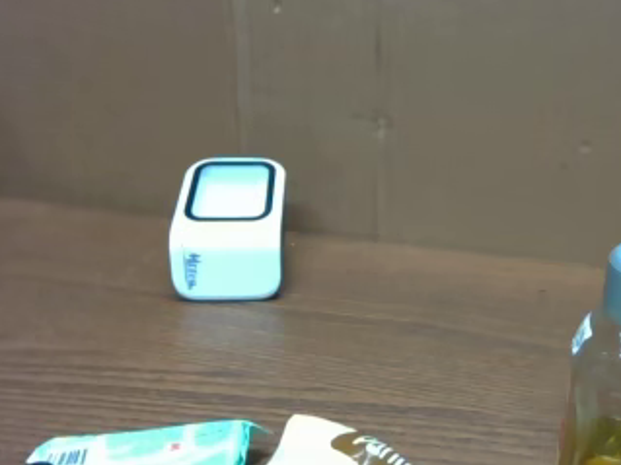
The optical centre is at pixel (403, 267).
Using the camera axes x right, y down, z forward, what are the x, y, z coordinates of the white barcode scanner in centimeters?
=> (-14.2, -1.9, 50.5)
